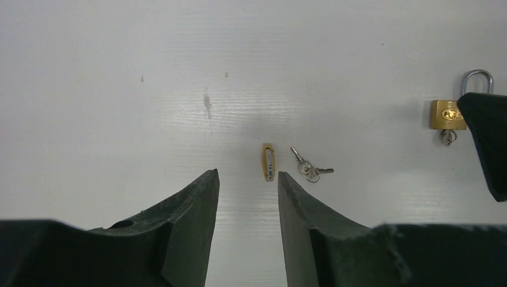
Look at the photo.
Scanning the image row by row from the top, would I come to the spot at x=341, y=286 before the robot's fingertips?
no
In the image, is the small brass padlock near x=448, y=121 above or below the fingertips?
above
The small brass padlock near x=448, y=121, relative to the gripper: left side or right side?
right
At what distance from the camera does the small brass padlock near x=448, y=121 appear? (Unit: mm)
274
